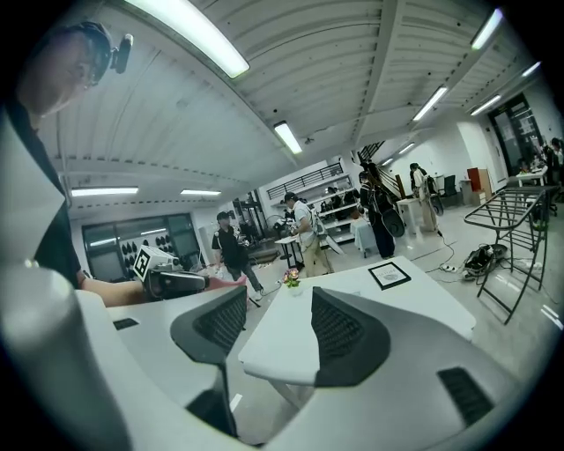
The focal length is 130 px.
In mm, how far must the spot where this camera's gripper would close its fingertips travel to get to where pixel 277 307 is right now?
657

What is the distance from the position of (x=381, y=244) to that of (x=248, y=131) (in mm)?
3140

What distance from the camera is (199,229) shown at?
4.426 metres

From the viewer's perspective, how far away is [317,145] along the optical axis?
11.497 feet

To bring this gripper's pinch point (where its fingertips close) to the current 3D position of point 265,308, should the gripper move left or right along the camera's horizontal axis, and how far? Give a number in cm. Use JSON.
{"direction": "left", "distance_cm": 25.4}

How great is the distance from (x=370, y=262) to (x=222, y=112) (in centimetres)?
345.2

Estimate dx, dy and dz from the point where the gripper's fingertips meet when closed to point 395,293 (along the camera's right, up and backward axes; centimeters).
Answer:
(48.8, -24.8, -31.7)

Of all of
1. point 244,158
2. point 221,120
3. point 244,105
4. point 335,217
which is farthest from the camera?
point 335,217

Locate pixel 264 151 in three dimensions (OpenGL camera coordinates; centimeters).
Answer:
(-42.8, 176.8, -305.0)

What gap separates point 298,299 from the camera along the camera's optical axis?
25.91 inches

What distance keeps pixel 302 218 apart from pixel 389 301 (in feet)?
5.099

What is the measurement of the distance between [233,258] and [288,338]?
1.975m

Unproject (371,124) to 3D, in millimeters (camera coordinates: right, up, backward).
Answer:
(2405, 2656, -2681)

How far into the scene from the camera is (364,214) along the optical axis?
323.6cm

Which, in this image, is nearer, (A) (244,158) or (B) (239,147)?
(B) (239,147)

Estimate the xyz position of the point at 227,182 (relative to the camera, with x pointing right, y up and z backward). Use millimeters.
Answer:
(-1728, 1286, -3960)

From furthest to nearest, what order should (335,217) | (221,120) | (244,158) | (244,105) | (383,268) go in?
(335,217) > (244,158) > (221,120) > (244,105) > (383,268)

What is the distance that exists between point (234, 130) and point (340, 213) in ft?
11.050

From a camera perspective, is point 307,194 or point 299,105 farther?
point 307,194

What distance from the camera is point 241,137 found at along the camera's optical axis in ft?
7.367

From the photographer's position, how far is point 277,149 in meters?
3.099

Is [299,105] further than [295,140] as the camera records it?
No

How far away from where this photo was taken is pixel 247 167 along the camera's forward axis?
11.790ft

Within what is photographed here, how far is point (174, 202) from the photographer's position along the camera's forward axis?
12.434 ft

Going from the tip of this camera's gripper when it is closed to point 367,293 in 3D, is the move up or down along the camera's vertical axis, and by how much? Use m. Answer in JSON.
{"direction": "down", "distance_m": 0.270}

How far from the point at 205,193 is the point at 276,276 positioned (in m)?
2.830

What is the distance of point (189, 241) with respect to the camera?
4.290 m
